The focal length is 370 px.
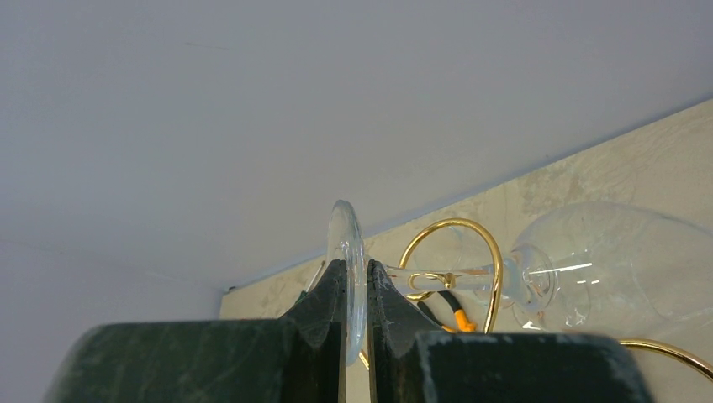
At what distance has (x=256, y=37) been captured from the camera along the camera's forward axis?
1.070ft

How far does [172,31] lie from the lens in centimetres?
31.3

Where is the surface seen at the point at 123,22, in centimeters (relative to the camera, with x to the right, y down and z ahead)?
(-20.2, -15.5, 30.2)

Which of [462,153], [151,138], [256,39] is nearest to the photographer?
[256,39]

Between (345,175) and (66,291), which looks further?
(66,291)

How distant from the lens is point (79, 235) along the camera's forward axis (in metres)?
0.705

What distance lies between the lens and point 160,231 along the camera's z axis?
69.9 cm

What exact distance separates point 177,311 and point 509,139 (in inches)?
35.28

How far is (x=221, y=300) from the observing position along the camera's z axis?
3.367 feet

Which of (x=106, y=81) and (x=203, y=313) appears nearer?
(x=106, y=81)

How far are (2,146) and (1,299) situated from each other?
0.448m

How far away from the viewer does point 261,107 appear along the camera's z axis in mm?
407

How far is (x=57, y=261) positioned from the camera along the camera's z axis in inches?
31.18

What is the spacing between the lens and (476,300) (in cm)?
50.6

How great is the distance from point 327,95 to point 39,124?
334 millimetres

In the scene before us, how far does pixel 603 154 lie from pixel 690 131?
3.45 inches

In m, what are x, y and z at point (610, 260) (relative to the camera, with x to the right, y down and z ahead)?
(0.281, 0.062, 0.411)

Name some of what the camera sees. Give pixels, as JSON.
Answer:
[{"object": "wine glass", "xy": [605, 261]}]
